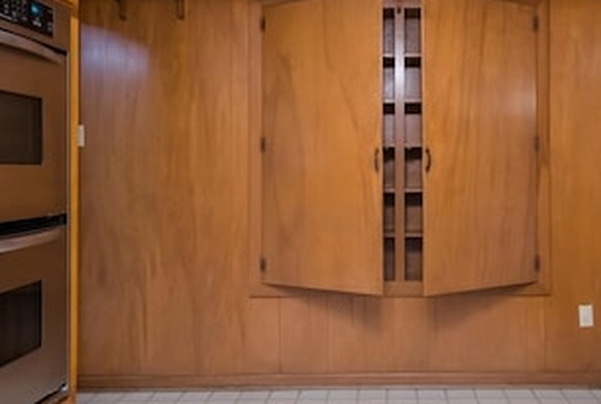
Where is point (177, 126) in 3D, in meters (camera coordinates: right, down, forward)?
(-0.65, -0.43, 3.47)

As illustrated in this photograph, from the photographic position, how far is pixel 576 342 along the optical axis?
10.3 ft

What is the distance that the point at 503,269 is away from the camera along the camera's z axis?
303cm

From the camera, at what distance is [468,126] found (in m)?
2.98

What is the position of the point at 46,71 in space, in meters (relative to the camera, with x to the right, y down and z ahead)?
(-0.76, -0.41, 2.02)

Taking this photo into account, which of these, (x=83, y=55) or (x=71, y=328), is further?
(x=83, y=55)

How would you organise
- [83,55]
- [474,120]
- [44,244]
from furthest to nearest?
1. [83,55]
2. [474,120]
3. [44,244]

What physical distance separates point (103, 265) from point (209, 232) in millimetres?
603

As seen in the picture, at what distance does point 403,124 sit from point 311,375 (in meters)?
1.48

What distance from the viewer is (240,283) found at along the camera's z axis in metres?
3.45

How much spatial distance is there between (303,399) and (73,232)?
1597 millimetres

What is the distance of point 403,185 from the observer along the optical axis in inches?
122

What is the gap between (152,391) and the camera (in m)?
3.53

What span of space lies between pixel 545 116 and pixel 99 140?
8.10 ft

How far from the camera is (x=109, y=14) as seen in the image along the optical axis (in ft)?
11.4

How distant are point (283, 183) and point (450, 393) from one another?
1445mm

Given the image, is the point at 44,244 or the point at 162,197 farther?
the point at 162,197

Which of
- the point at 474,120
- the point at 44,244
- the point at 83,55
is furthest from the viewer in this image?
the point at 83,55

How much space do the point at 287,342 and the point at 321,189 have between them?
90 centimetres

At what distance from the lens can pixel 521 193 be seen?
303 cm

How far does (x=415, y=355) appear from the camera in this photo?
329cm

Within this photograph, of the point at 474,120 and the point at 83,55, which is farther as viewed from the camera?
the point at 83,55

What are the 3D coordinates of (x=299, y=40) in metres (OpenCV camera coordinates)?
(0.01, -0.85, 3.13)
